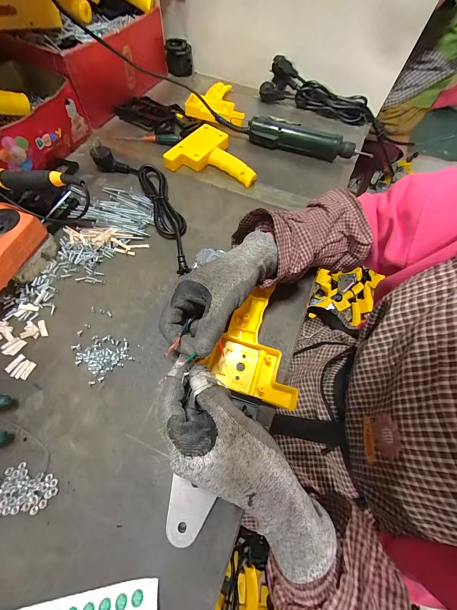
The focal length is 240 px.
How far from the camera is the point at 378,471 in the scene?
244mm

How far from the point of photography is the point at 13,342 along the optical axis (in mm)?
294

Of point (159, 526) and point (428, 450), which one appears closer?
point (428, 450)

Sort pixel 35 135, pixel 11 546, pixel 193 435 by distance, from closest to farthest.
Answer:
1. pixel 193 435
2. pixel 11 546
3. pixel 35 135

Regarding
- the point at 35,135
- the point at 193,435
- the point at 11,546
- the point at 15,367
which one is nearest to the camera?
the point at 193,435

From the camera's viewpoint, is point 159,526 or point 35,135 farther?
point 35,135

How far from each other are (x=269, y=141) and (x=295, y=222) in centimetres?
31.3

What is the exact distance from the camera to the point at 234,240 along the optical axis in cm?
32.7

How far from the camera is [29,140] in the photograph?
0.381 metres

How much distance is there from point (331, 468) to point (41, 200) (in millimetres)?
626

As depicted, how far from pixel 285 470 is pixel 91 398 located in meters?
0.223

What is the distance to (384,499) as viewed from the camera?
0.826ft

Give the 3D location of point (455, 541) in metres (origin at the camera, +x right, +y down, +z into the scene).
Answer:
(0.178, 0.185, 0.188)

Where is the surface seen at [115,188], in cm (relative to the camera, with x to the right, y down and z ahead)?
(-19.9, -20.5, 42.1)

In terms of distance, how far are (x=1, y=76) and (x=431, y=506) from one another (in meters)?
0.855

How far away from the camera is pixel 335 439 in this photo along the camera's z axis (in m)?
0.348

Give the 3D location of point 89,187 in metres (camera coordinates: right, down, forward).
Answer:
(-0.241, -0.204, 0.416)

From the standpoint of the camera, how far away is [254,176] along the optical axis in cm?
44.2

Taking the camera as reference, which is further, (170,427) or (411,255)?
(411,255)

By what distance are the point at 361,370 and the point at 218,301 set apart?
0.674ft

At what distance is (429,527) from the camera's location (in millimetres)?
203

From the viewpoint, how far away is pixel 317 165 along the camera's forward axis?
48.9 cm

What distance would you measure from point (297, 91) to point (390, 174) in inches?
55.78
